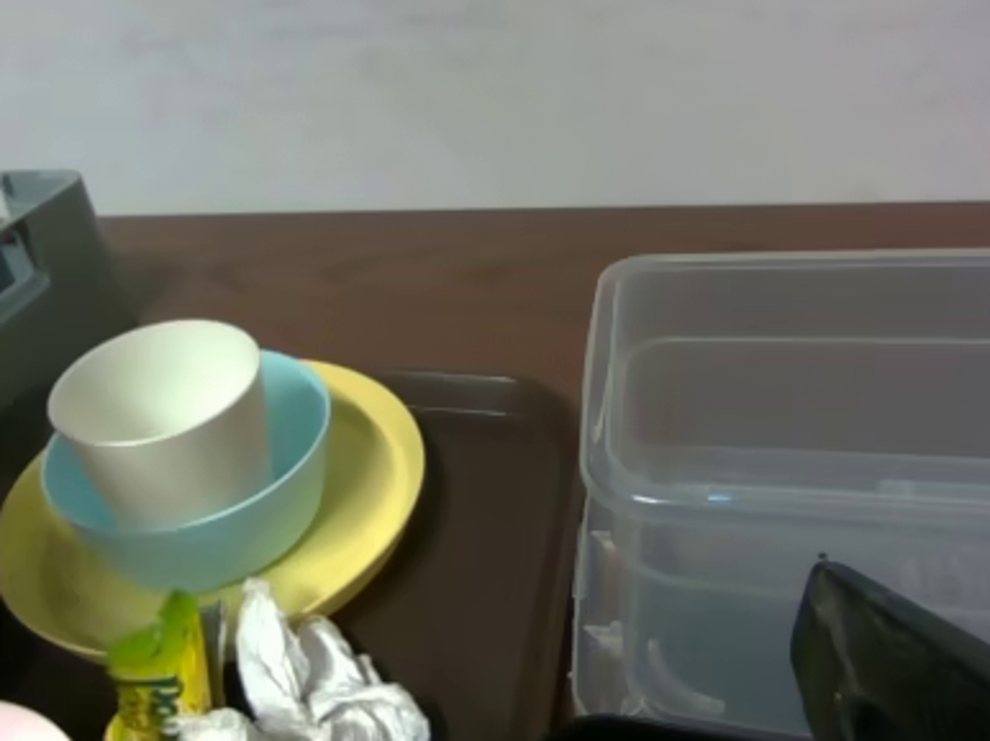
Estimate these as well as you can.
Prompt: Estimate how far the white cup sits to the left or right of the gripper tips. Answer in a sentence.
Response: Relative to the jaws, the side-to-side position of the white cup is 8.5cm to the left.

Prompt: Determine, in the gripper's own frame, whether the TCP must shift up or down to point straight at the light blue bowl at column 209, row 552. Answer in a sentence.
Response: To aim directly at the light blue bowl at column 209, row 552, the end effector must shift, in its own frame, down.

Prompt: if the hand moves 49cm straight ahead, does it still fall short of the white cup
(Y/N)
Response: N

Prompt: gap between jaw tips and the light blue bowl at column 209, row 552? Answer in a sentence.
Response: The light blue bowl is located 22.3cm from the end effector's fingertips.

